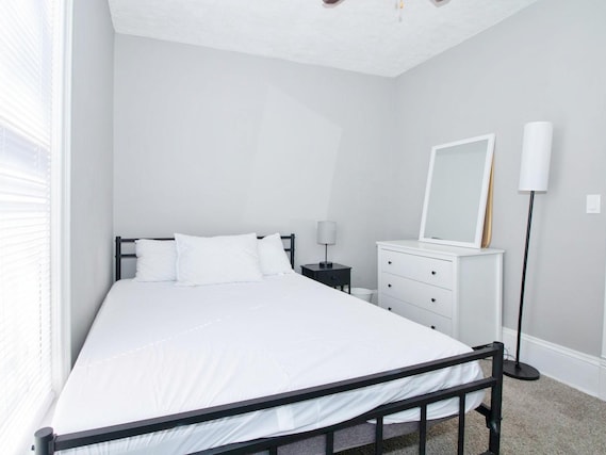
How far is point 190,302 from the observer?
2.06 meters

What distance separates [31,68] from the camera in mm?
1079

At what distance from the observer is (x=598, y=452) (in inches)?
63.5

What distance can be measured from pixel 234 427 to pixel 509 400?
1.76m

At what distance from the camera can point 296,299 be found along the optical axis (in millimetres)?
2119

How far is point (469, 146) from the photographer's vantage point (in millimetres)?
2963

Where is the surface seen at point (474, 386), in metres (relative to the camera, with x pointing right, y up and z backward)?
(0.65, -0.61, -1.35)

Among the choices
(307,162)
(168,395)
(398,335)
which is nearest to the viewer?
(168,395)

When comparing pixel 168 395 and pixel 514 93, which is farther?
pixel 514 93

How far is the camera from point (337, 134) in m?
3.62

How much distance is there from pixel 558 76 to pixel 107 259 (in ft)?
11.0

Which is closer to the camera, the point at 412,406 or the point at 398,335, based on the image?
the point at 412,406

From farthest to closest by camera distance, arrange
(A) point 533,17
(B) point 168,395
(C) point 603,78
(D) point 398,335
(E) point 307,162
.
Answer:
(E) point 307,162, (A) point 533,17, (C) point 603,78, (D) point 398,335, (B) point 168,395

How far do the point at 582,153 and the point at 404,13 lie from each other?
5.00 feet

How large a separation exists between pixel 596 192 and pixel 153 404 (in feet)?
8.43

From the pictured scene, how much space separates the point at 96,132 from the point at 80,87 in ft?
1.65

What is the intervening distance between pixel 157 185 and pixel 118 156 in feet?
1.22

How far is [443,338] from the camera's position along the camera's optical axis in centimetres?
154

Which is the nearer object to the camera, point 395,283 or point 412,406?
point 412,406

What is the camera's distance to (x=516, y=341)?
2564mm

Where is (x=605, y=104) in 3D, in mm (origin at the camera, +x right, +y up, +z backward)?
(1782, 721, -2097)

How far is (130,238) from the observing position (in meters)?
2.92

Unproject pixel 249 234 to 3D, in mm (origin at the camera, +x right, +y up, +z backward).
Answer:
(-445, -63, -2932)
